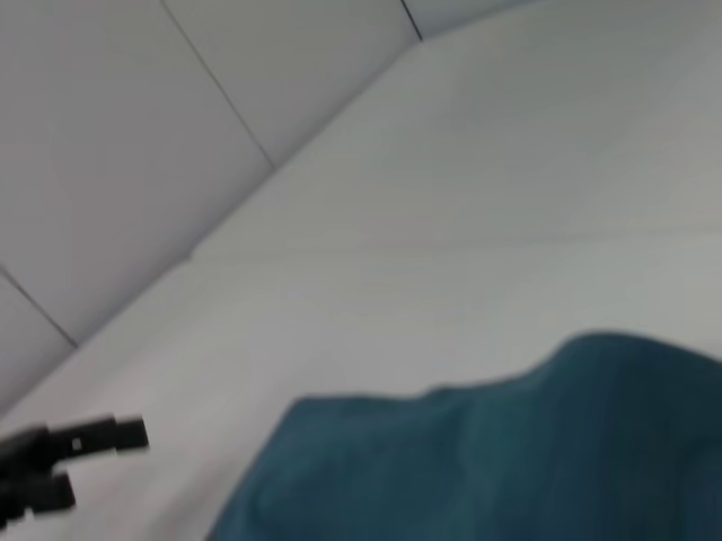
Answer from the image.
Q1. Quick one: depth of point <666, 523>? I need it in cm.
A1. about 26.0cm

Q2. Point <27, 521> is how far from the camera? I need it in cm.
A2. about 54.8cm

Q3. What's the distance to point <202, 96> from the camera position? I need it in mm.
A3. about 981mm

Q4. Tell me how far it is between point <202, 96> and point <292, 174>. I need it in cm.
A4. about 17.1cm

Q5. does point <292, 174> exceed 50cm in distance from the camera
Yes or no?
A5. yes

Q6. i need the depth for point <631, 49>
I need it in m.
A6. about 0.686m

